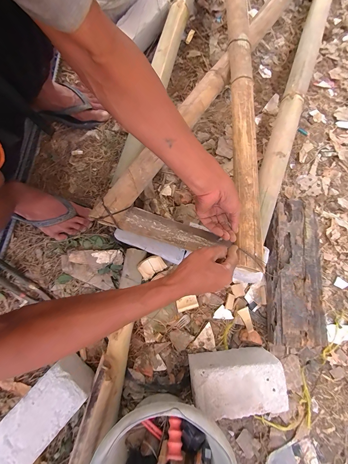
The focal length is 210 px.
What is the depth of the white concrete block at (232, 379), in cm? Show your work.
Edges: (191, 383), (286, 383)
True size ≈ 22.6 cm
Size in pixels = 286 - 191 = 95 px
Distance from the camera = focal length * true size / size in pixels = 210 * 22.6 / 95 = 50.0 cm
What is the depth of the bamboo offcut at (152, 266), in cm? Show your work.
Edges: (140, 273), (162, 259)
True size ≈ 7.0 cm
Size in pixels = sqrt((162 - 140)^2 + (273 - 259)^2) = 26 px
Distance from the camera = focal length * true size / size in pixels = 210 * 7.0 / 26 = 56.5 cm
